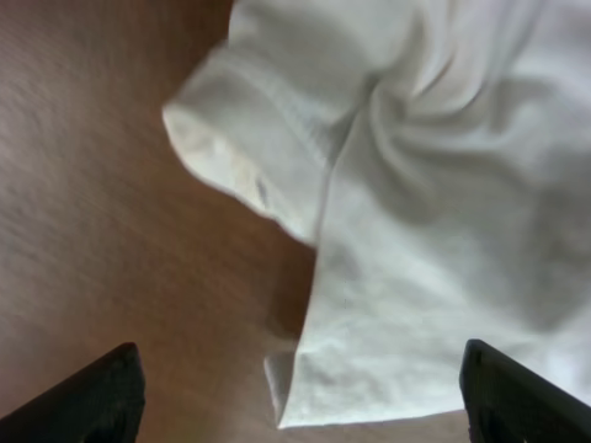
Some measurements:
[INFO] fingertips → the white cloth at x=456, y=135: 8.6 cm
